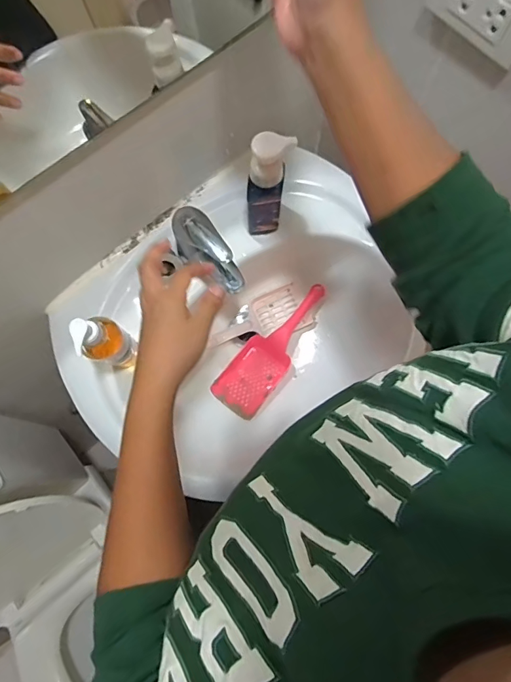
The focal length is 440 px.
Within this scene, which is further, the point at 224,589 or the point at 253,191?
the point at 253,191

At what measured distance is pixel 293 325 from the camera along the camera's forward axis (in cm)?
75.9

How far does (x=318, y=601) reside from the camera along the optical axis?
0.691ft

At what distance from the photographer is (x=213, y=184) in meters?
0.692

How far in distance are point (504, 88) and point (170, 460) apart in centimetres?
53.5

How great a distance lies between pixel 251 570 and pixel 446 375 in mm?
156

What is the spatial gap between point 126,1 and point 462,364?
2.000 metres

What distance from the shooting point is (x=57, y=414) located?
883mm

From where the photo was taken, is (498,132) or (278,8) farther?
(498,132)

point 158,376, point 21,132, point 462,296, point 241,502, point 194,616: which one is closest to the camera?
point 194,616

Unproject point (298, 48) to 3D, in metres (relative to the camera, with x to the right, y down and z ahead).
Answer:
(0.030, -0.202, 0.303)

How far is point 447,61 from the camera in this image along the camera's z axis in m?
0.519

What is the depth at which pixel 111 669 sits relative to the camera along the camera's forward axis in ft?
0.912

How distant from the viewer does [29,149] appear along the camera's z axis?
0.832 meters

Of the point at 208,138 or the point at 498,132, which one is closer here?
the point at 498,132

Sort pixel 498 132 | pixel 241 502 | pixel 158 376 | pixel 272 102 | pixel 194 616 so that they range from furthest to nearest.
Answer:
pixel 272 102 > pixel 498 132 > pixel 158 376 > pixel 241 502 > pixel 194 616

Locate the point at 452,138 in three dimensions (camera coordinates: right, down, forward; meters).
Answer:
(0.259, -0.266, 0.575)

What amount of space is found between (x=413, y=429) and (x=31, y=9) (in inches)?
39.72

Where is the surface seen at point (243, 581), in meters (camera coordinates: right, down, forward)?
(-0.007, 0.136, 0.247)

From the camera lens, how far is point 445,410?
24.0 cm

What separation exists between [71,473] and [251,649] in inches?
33.13

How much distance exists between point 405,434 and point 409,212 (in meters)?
0.168

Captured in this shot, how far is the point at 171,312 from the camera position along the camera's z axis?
411 mm
